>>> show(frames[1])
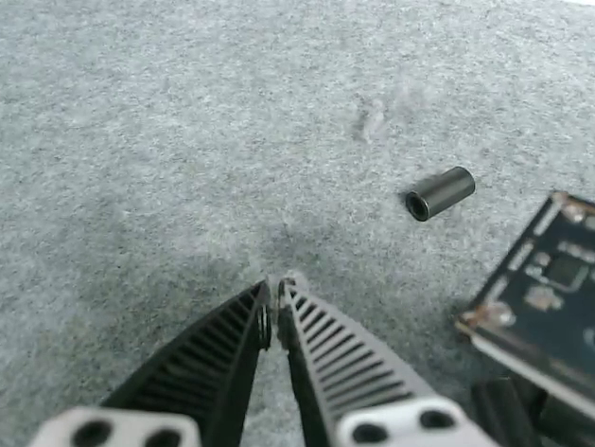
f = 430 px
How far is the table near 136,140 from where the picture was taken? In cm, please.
28.6 cm
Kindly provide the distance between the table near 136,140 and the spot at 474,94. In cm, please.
23.2 cm
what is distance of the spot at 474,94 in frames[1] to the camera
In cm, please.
29.6 cm
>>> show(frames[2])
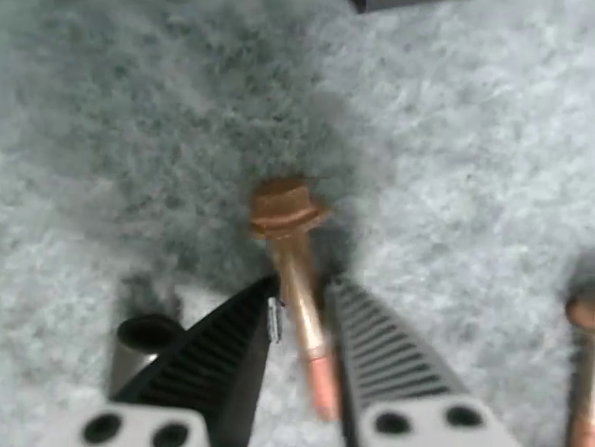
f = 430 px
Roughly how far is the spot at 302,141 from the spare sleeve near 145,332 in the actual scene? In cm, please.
6.4 cm
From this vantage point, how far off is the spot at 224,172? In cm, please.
11.1 cm
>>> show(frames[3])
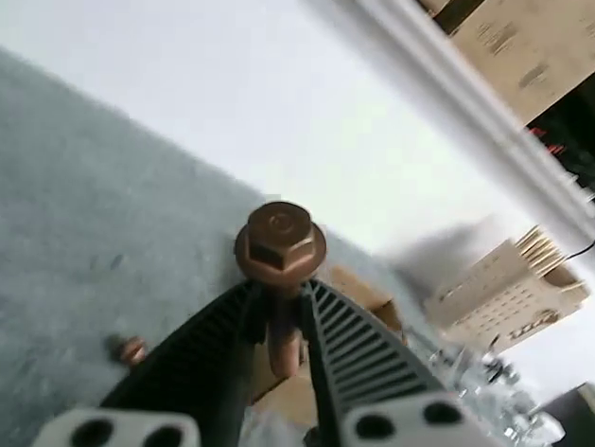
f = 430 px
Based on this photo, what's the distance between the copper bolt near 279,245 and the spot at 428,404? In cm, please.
5.2 cm
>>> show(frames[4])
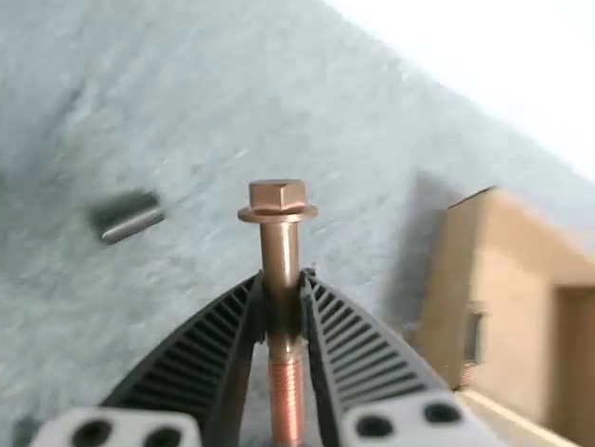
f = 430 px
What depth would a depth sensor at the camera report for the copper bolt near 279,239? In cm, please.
10.9 cm
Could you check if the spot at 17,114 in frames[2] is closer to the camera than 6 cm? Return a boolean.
false
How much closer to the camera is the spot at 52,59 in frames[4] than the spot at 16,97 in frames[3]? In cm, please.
10.3 cm
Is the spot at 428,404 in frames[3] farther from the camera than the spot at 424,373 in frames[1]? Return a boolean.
false
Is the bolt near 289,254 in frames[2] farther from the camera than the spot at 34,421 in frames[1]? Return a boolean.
false
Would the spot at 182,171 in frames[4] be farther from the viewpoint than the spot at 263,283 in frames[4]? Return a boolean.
true
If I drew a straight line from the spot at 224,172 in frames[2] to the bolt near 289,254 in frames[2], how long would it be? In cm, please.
2.7 cm
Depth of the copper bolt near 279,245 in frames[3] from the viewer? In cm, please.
11.2 cm
